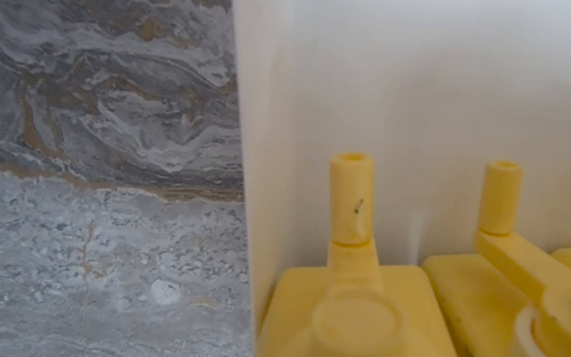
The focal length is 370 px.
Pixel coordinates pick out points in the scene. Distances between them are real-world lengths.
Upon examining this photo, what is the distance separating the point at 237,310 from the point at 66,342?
0.066 meters

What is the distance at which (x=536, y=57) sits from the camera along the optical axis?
0.360 ft

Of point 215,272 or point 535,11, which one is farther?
point 215,272

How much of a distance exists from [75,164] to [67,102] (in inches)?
0.72

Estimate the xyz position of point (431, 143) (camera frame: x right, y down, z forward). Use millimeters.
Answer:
(49, -11, 120)

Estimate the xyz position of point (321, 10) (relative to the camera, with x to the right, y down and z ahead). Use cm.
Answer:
(1.2, -4.5, 11.4)

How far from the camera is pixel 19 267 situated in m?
0.149

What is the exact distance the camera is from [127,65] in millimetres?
128

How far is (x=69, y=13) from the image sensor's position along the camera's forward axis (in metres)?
0.126

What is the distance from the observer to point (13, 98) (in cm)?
13.4

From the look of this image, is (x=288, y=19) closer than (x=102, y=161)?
Yes

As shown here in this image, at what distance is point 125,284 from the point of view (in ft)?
0.484

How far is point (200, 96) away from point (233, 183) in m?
0.028

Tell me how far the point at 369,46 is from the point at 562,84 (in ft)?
0.215

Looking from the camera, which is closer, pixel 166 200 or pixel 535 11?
pixel 535 11

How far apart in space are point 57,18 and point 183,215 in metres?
0.063

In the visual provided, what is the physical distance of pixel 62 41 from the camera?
5.04 inches

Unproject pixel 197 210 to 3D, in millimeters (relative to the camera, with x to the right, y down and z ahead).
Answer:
(-29, 11, 137)

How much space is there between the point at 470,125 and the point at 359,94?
0.126 feet

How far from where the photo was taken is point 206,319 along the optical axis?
148 mm

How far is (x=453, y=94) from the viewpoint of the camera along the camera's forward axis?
0.379 ft
